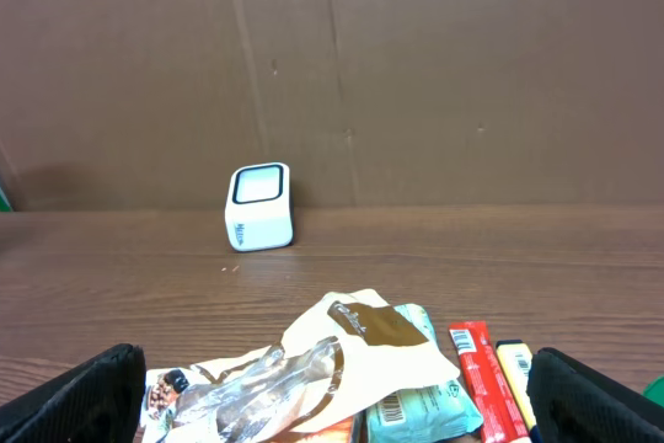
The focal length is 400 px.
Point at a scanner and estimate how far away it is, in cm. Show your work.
Location: (258, 207)
Opposite edges: (225, 209), (289, 205)
Apparent span = √((289 − 225)² + (209 − 205)²) = 64 px
Actual span ≈ 8.9 cm
Distance from the camera = focal length × actual span / apparent span = 400 × 8.9 / 64 = 55.6 cm
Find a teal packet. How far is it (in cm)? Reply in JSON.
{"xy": [419, 410], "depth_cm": 26.6}
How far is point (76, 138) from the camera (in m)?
0.78
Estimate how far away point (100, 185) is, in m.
0.81
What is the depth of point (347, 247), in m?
0.54
